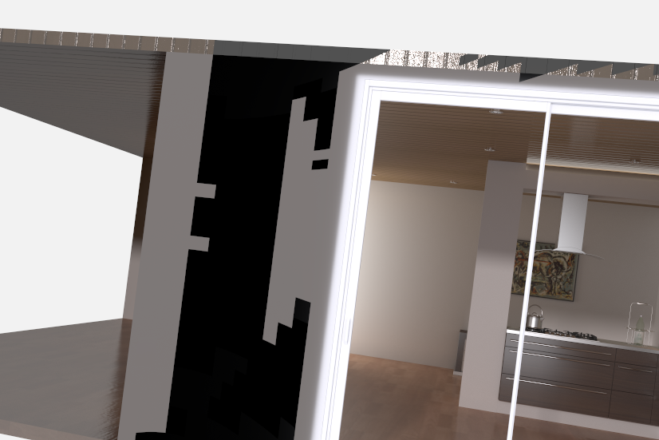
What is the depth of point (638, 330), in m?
7.554
